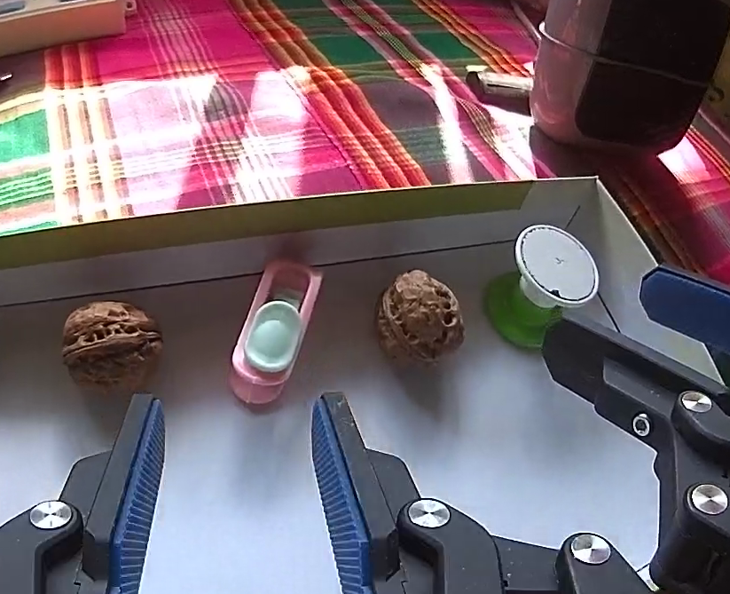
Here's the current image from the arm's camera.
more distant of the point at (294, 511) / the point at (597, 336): The point at (294, 511).
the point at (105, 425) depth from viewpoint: 14.5 centimeters.
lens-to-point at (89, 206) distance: 19.2 centimeters.
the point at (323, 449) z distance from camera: 10.8 centimeters.
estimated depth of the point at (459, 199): 19.3 centimeters.
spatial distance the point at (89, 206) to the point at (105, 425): 9.4 centimeters.
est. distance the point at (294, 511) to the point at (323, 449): 5.0 centimeters.
